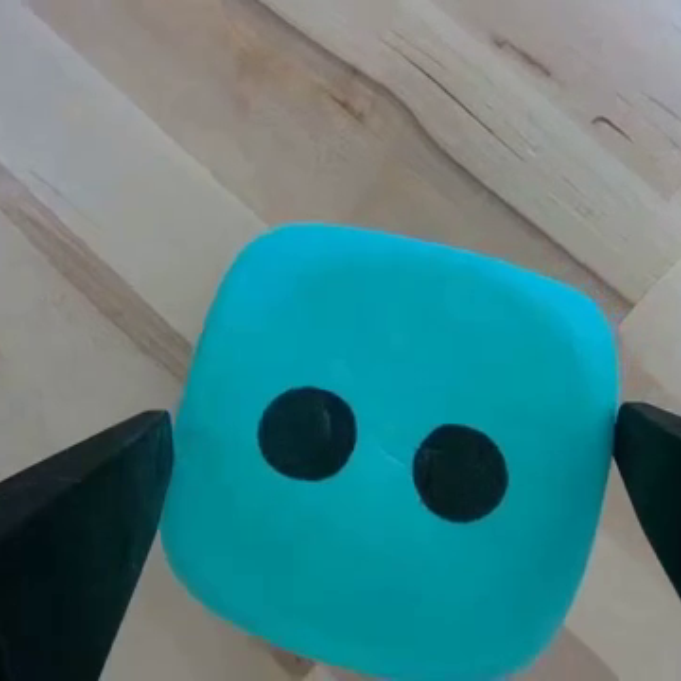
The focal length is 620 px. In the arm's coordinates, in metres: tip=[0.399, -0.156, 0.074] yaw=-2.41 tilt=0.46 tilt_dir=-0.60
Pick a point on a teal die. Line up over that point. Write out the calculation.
Teal die: pixel (401, 398)
Spot straight below the gripper: (410, 440)
Offset right in the picture ≈ -0.002 m
Offset up in the picture ≈ 0.007 m
Picture right, in the arm's axes = (cos(yaw), sin(yaw)) = (cos(-2.41), sin(-2.41)) = (-0.744, -0.668)
Picture up, in the arm's axes = (-sin(yaw), cos(yaw)) = (0.668, -0.744)
Move = offset right · picture right + offset up · picture up = -0.002 · (-0.744, -0.668) + 0.007 · (0.668, -0.744) = (0.006, -0.004) m
Target = tip + move = (0.399, -0.156) + (0.006, -0.004) = (0.405, -0.160) m
Length of the move = √(0.006² + (-0.004)²) = 0.007 m
Lined up already (within 0.02 m)? 0.007 < 0.02, so yes
